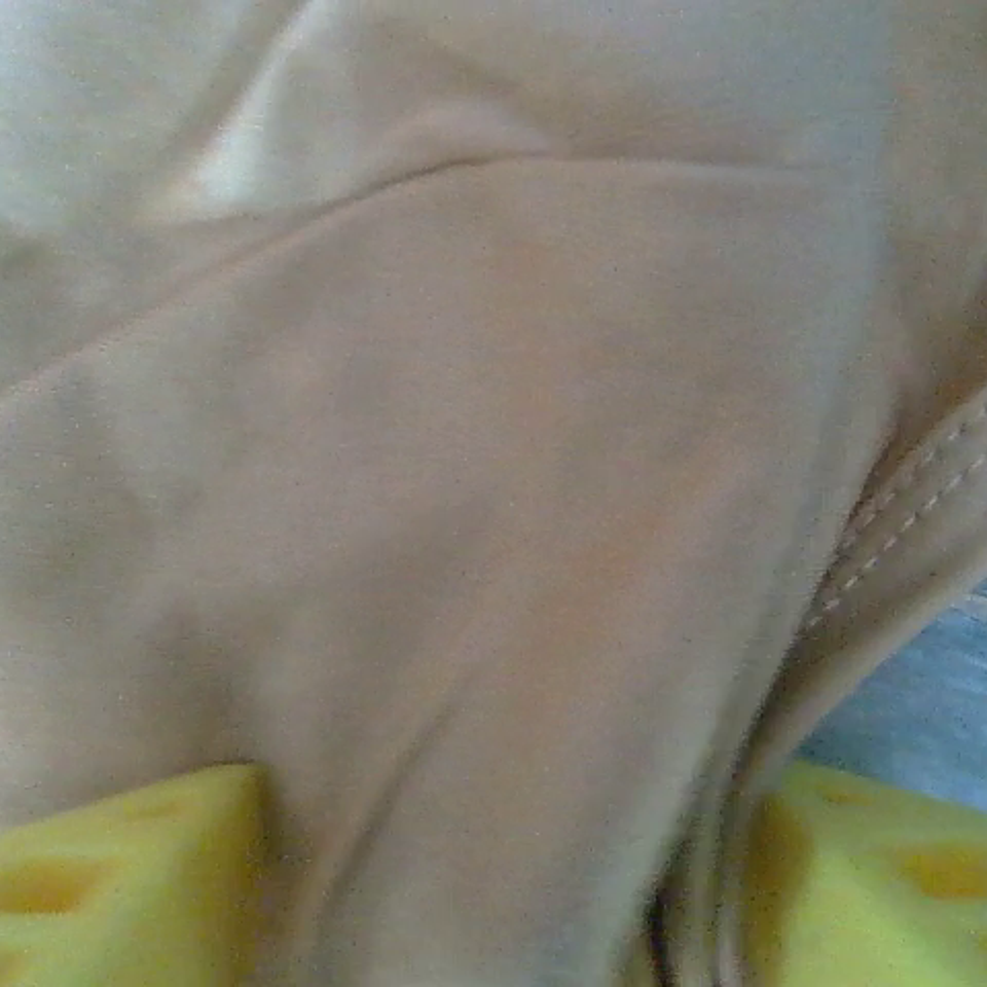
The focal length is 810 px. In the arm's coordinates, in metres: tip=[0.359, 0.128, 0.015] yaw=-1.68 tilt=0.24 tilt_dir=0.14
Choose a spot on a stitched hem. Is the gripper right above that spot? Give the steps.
Stitched hem: at (967, 486)
Going straight down, the gripper lands at: (497, 798)
Offset right in the picture ≈ 0.047 m
Offset up in the picture ≈ 0.037 m
Picture right, in the arm's axes = (cos(yaw), sin(yaw)) = (cos(-1.68), sin(-1.68)) = (-0.109, -0.994)
Picture up, in the arm's axes = (-sin(yaw), cos(yaw)) = (0.994, -0.109)
Move = offset right * picture right + offset up * picture up = 0.047 * (-0.109, -0.994) + 0.037 * (0.994, -0.109) = (0.032, -0.051) m
Goal = tip + move = (0.359, 0.128) + (0.032, -0.051) = (0.391, 0.077) m
Distance to move = sqrt(0.032^2 + (-0.051)^2) = 0.060 m
Lined up (within 0.02 m)? 0.060 >= 0.02, so no
